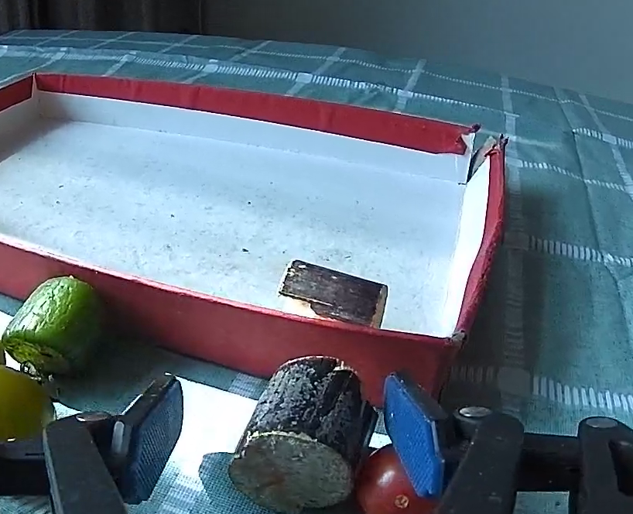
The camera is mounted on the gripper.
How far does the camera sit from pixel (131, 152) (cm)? The depth is 33.6 cm.
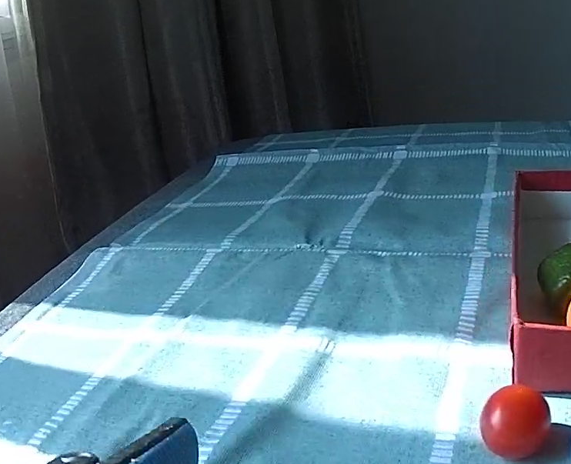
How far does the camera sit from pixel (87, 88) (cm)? The depth is 84.5 cm.
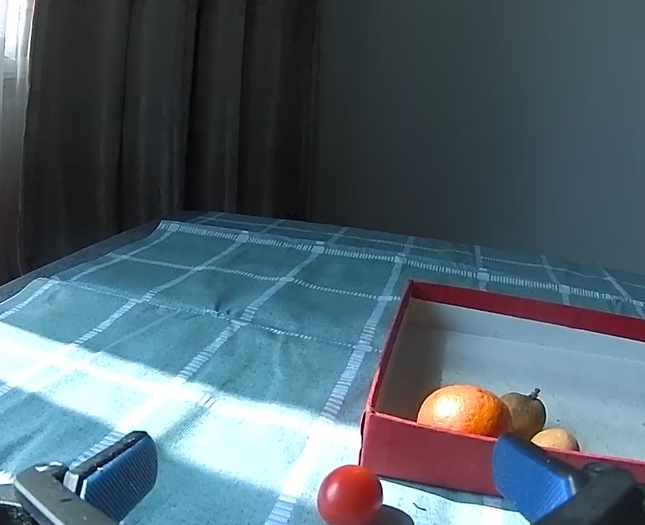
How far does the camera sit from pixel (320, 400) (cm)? The depth is 27.6 cm.
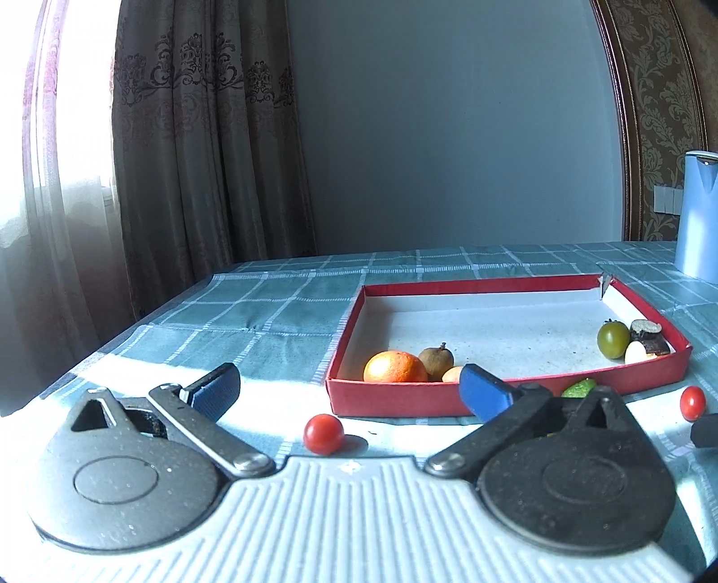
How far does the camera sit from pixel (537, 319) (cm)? The depth is 32.2 cm.
